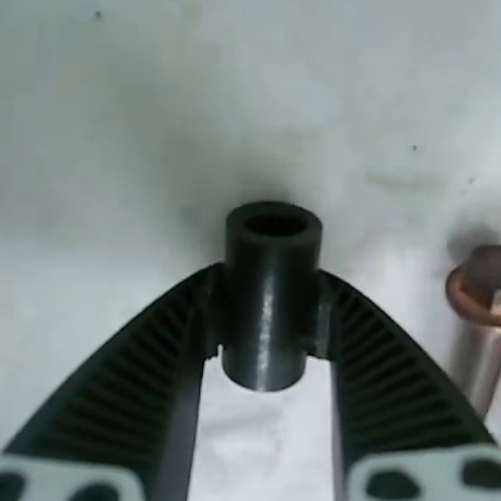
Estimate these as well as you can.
1. will need to grip the black sleeve, how wide is it
I need it in cm.
2.6 cm.
2. Quick question, how long is the black sleeve? I need it in cm.
4.2 cm.
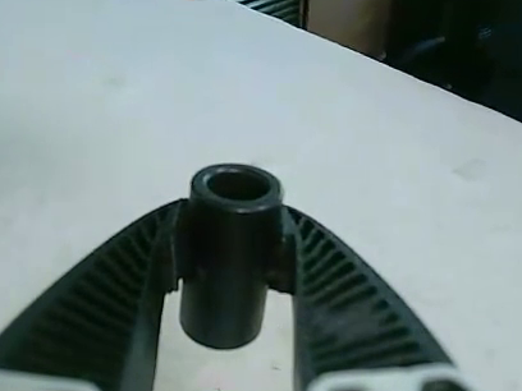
3. will need to grip the black cylindrical sleeve, how wide is it
I need it in cm.
1.9 cm.
4. Quick question, how long is the black cylindrical sleeve? I need it in cm.
4.2 cm.
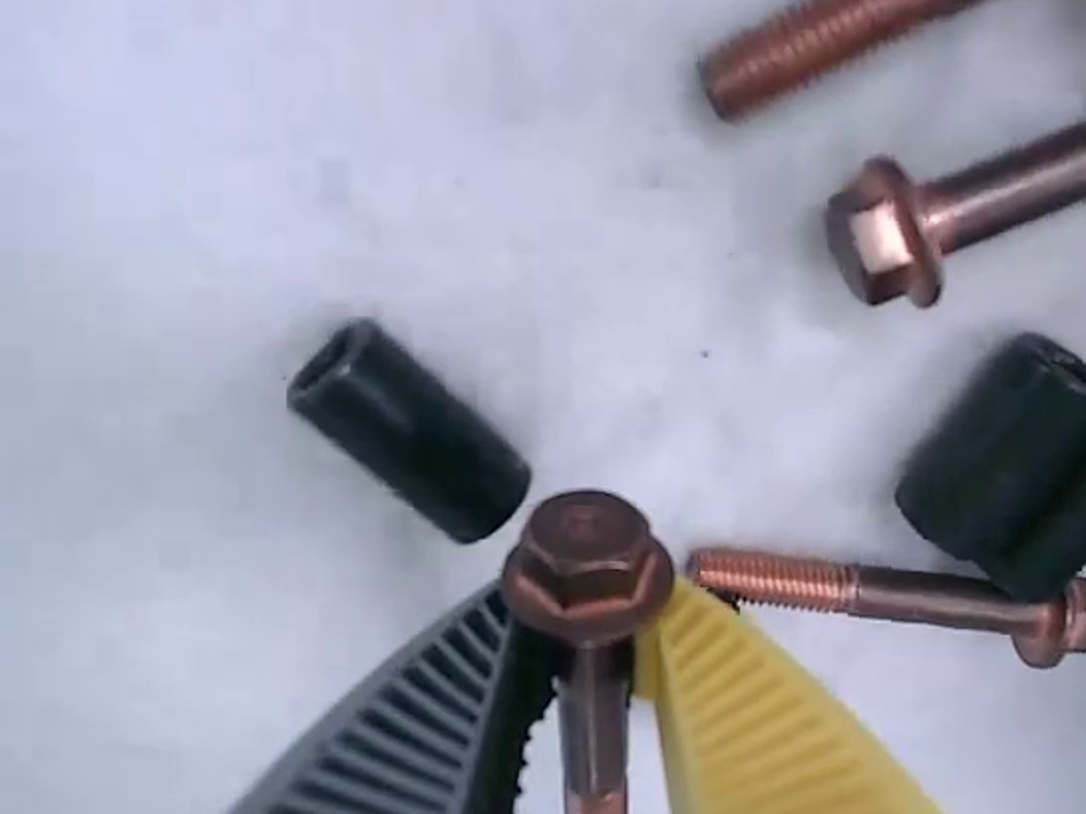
5. will need to grip the single black sleeve, how wide is it
I need it in cm.
1.6 cm.
6. Quick question, how long is the single black sleeve? I need it in cm.
3.6 cm.
